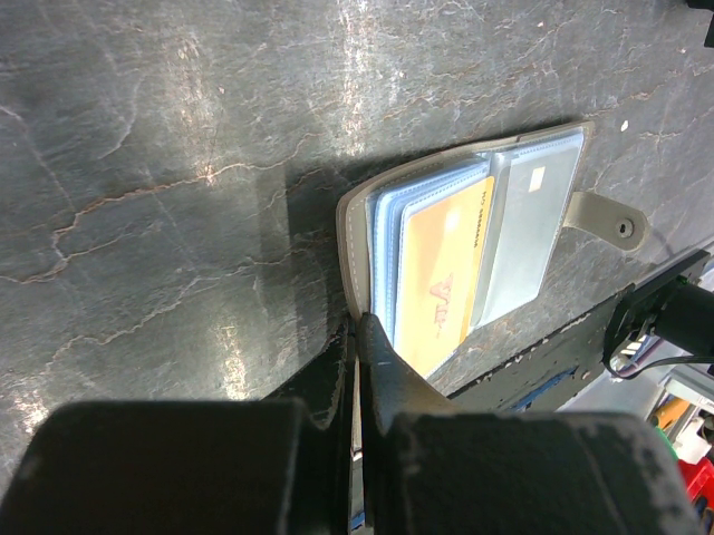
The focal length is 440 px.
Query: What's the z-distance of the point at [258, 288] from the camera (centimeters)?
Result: About 14.2 centimeters
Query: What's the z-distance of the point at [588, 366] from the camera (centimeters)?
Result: About 41.2 centimeters
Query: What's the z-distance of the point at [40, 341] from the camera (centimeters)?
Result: About 10.8 centimeters
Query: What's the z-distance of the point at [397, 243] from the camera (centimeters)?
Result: About 15.0 centimeters
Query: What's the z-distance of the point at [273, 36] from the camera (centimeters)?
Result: About 10.9 centimeters
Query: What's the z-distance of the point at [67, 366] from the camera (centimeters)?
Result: About 11.5 centimeters
